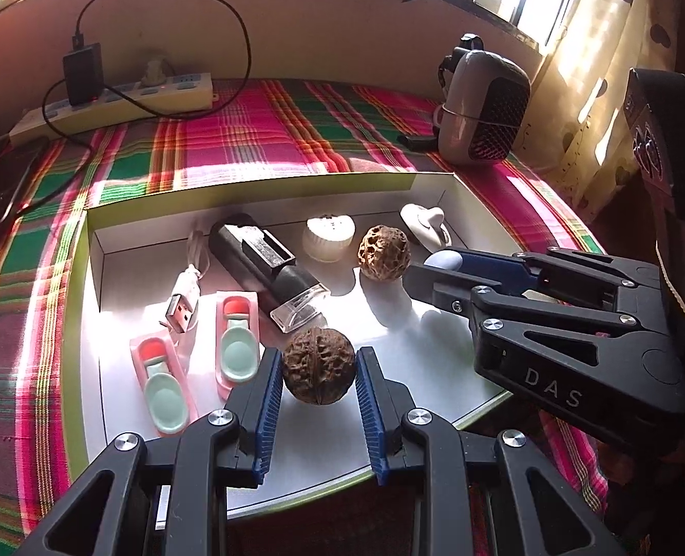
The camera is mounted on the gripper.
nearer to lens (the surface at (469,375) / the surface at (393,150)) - The surface at (469,375)
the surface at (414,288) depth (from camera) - 159 mm
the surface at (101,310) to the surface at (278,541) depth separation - 36 mm
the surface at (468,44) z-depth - 254 mm
